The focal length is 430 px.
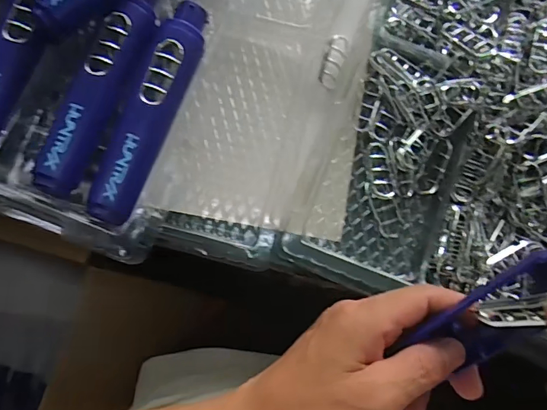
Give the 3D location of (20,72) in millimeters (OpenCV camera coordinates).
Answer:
(-178, -93, 303)

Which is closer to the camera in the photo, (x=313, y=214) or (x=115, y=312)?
(x=313, y=214)

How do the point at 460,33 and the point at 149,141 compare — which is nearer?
the point at 149,141

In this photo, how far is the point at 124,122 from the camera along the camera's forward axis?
29.6cm

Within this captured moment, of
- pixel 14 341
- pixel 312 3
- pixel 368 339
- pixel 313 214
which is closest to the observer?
pixel 368 339

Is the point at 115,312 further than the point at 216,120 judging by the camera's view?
Yes

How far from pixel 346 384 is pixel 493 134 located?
24.8 cm

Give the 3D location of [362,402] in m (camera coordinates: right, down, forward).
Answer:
(0.046, 0.102, 0.223)

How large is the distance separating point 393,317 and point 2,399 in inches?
24.59

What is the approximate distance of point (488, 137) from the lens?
14.14 inches

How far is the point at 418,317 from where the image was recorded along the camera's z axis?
0.25 meters

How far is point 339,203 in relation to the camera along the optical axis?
1.241 feet

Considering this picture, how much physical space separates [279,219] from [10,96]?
22.0 centimetres

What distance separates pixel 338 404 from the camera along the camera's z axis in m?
0.22

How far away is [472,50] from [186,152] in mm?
266

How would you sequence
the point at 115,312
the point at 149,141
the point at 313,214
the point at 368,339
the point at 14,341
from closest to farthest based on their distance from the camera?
the point at 368,339 < the point at 149,141 < the point at 313,214 < the point at 115,312 < the point at 14,341

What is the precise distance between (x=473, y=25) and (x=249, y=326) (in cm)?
46.0

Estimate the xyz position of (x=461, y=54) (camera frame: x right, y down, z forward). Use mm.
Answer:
(167, -133, 381)

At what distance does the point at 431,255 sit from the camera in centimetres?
36.1

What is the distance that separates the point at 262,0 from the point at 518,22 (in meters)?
0.23

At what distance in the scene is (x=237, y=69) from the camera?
401 mm

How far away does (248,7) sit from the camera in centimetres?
40.6

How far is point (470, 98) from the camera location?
36.7cm
